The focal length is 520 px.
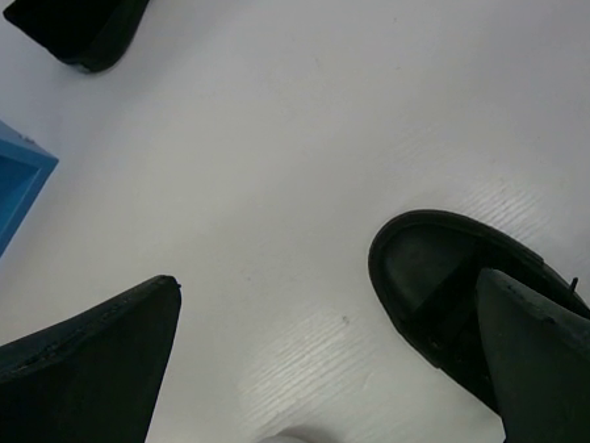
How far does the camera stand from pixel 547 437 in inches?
3.75

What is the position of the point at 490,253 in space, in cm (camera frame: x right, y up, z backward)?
(11.1, -1.8, -28.7)

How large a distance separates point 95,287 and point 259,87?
0.198 metres

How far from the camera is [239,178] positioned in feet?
1.280

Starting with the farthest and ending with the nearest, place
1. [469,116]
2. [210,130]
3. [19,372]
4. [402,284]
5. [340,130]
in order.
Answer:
[210,130], [340,130], [469,116], [402,284], [19,372]

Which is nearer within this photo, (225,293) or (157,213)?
(225,293)

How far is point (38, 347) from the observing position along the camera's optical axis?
0.096 m

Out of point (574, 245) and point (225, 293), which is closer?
point (574, 245)

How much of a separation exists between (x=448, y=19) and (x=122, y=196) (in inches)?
11.04

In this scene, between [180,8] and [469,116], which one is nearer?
[469,116]

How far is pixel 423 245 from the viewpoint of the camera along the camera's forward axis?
0.299 meters

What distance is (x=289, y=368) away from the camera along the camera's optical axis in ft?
1.154

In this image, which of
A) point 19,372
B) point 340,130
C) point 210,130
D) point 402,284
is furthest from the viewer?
point 210,130

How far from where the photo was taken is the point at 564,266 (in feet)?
1.006

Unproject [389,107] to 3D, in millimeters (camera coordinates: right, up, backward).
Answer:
(67, 81, -362)

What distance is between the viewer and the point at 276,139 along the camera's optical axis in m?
0.386

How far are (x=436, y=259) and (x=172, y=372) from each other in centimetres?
20.8

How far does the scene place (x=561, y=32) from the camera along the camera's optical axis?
332 millimetres

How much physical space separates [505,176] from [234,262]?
19.6cm

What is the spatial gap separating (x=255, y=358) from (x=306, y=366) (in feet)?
0.122

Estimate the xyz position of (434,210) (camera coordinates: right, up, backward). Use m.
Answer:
(0.086, 0.007, -0.316)

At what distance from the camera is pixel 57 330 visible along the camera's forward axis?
10.5 centimetres

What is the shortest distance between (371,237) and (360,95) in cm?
10.4
